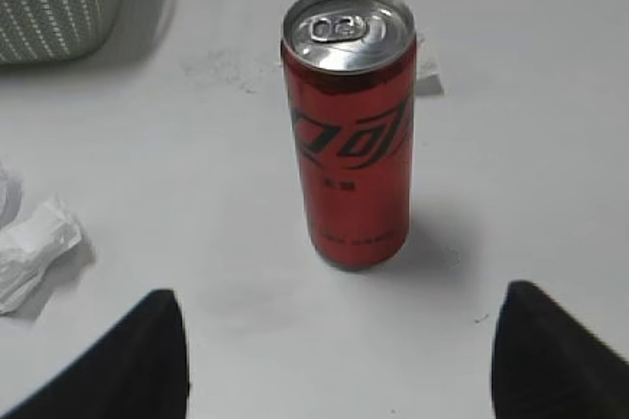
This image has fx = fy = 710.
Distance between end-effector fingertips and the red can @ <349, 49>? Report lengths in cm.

about 17.5 cm

